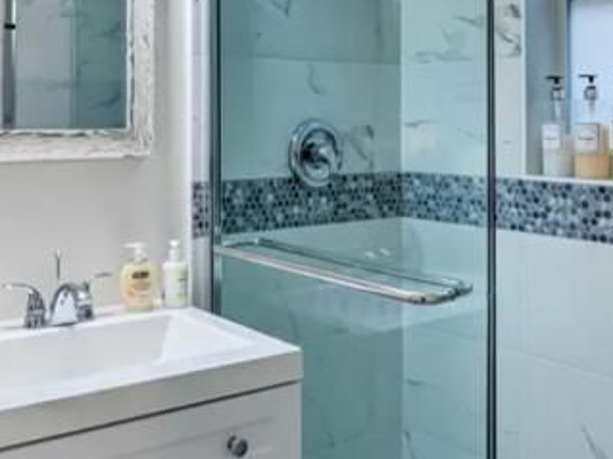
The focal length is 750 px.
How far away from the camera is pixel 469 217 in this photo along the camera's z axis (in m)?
1.54

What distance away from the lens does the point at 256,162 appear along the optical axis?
6.00 ft

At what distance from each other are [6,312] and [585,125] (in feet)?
4.44

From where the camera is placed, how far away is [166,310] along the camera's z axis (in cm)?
169

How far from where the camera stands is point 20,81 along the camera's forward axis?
58.5 inches

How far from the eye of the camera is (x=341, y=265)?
5.66ft

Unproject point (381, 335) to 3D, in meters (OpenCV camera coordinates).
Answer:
(0.16, 0.24, 1.80)

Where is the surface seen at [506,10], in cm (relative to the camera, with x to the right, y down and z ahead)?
(48, -54, 190)

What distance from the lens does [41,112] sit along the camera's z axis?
1.52 meters

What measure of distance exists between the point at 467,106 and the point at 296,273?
520mm

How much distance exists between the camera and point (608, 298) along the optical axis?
5.80 ft

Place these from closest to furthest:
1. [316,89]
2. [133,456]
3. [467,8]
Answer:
[133,456] < [467,8] < [316,89]

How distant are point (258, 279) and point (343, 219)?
0.80 ft

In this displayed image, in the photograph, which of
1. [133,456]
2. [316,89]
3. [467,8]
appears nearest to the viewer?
[133,456]

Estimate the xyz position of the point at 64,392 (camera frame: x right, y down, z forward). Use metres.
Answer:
(-0.38, 0.26, 1.15)

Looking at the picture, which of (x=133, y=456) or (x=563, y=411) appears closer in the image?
(x=133, y=456)

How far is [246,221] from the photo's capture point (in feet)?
6.00

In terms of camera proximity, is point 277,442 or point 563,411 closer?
point 277,442

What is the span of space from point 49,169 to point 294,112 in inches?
24.0

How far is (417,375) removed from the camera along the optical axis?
5.80 feet

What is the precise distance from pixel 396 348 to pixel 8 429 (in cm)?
96

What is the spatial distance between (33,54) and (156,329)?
653 millimetres

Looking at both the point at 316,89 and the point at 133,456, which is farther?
the point at 316,89
